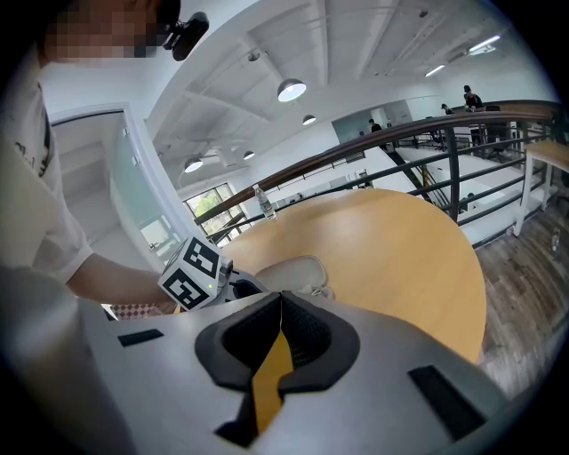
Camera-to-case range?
approx. 29.0 cm
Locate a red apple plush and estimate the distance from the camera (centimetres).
not found
